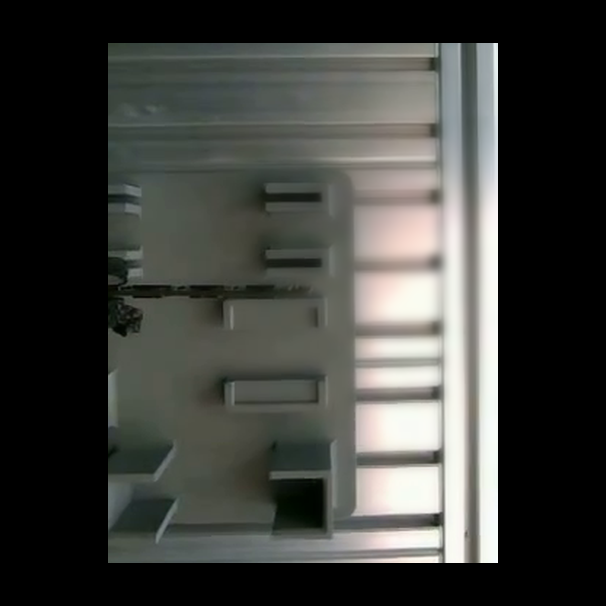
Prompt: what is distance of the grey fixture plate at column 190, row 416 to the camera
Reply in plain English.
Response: I'd estimate 35.0cm.

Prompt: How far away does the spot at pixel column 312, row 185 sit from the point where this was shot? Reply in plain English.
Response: About 31.1cm from the camera.

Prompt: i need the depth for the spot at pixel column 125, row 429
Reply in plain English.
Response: Looks like 35.3cm.

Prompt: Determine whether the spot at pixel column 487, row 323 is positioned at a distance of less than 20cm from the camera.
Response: No.

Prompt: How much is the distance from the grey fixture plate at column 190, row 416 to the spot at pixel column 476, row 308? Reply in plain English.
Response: Best guess: 18.1cm.

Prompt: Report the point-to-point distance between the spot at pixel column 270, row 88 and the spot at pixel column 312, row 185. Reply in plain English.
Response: Approximately 6.9cm.

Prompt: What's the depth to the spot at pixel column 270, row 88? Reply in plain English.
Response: About 33.2cm from the camera.

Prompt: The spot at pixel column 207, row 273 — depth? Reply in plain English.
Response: That's 34.1cm.

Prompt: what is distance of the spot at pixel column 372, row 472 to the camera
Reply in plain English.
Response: Close to 35.6cm.

